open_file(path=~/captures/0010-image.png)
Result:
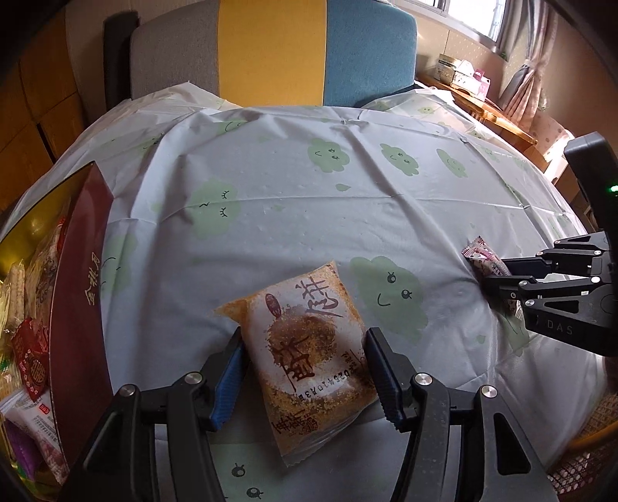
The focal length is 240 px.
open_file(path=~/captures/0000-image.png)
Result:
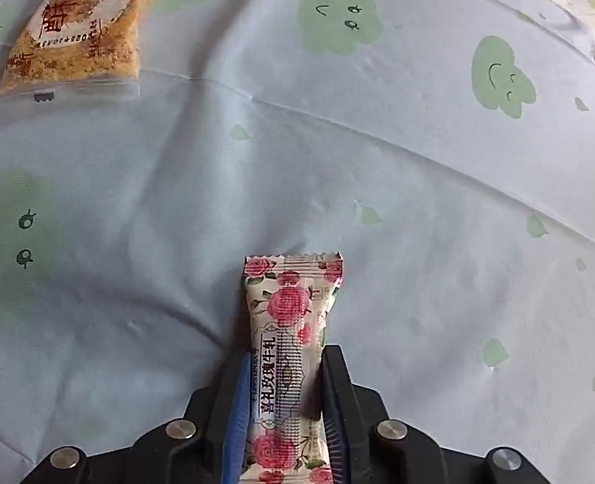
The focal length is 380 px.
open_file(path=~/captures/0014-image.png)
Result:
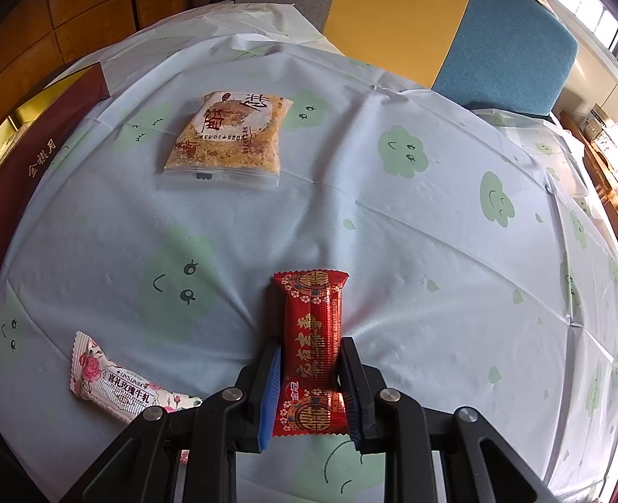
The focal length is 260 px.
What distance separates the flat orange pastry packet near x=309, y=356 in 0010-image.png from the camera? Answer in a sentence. I'd say 9.8 cm.
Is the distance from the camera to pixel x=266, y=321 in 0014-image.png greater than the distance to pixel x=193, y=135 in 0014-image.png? no
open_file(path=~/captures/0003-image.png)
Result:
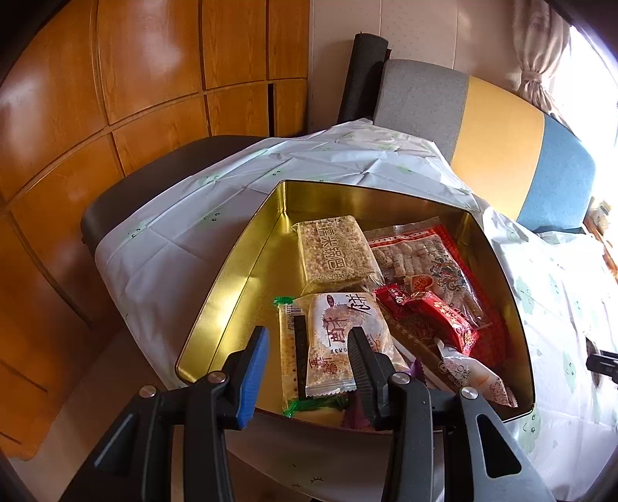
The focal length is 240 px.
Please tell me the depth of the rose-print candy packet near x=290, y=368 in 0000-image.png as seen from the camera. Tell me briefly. Around 10.9 cm.
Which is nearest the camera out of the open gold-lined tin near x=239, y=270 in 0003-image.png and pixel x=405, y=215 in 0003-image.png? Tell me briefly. Looks like the open gold-lined tin near x=239, y=270 in 0003-image.png.
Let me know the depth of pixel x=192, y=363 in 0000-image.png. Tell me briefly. 11.9 cm, roughly.
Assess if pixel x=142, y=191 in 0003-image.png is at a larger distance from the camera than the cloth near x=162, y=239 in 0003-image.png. yes
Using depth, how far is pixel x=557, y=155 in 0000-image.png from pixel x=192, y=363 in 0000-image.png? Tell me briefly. 20.7 cm or so.
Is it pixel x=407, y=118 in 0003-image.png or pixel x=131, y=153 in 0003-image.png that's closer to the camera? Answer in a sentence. Pixel x=131, y=153 in 0003-image.png is in front.
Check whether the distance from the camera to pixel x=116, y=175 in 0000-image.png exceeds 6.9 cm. yes
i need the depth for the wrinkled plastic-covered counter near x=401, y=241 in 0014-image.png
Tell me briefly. 15.5 cm, roughly.
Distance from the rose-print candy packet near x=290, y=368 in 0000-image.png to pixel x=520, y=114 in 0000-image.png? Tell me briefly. Estimated: 17.8 cm.
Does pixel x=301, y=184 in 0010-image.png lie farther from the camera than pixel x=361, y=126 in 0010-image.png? no
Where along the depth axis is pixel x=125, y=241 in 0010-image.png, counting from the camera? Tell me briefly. 15.3 cm.
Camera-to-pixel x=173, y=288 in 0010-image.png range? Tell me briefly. Somewhere near 13.6 cm.
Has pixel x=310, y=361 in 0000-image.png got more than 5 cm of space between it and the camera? yes
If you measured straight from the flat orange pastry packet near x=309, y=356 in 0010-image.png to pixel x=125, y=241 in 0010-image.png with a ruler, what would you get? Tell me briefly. About 17.2 cm apart.
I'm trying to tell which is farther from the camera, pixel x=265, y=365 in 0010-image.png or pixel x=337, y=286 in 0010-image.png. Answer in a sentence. Pixel x=337, y=286 in 0010-image.png, it's more distant.
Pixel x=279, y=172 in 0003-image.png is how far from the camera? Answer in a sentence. I'd estimate 43.8 cm.
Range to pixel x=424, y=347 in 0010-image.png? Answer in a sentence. Its depth is about 12.9 cm.
